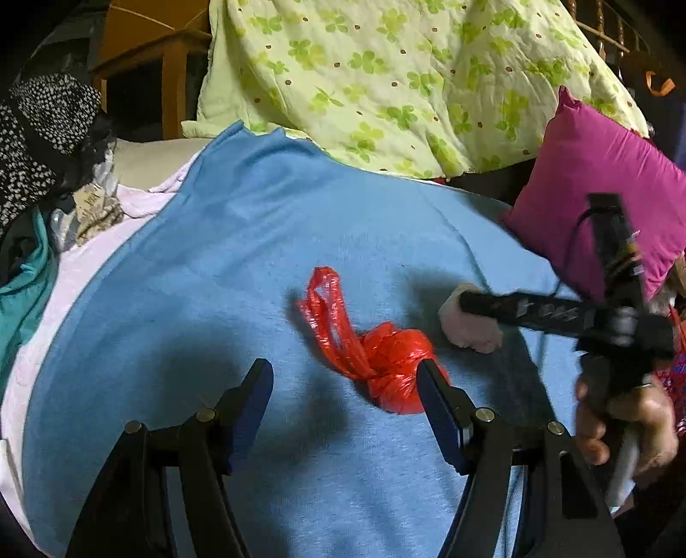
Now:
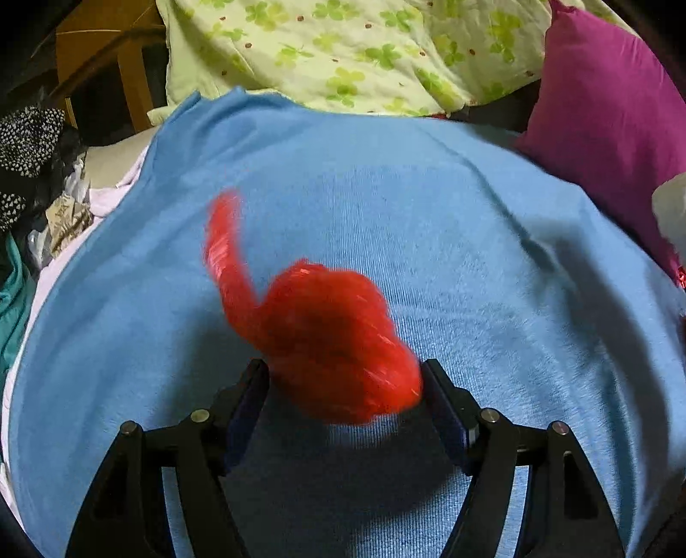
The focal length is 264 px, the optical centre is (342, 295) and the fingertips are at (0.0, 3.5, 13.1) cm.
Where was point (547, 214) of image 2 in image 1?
[517, 286]
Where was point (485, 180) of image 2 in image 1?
[473, 256]
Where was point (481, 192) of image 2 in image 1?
[468, 267]
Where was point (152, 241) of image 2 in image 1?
[216, 260]
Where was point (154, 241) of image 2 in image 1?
[219, 261]
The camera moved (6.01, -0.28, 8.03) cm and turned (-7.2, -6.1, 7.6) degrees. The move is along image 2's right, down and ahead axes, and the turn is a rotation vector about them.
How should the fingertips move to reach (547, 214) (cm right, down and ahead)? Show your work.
Match in image 1: (517, 286)
Lens distortion: too large to triangulate
Depth ~ 19.1 cm
Right of the camera ~ 20.1 cm
Down from the camera ~ -7.9 cm
Offset = (right, down, depth) - fingertips = (20.1, -7.9, 19.1) - (0.0, 3.5, 13.1) = (20.1, -11.4, 6.0) cm
Would closing now pinch that exact spot? no
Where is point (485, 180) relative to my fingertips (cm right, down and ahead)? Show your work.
Match in image 1: (473, 256)
Lens distortion: too large to triangulate
Depth ~ 22.3 cm
Right of the camera ~ 14.8 cm
Down from the camera ~ -11.8 cm
Offset = (right, down, depth) - fingertips = (14.8, -11.8, 22.3) - (0.0, 3.5, 13.1) = (14.8, -15.3, 9.2) cm
Would closing now pinch that exact spot? no
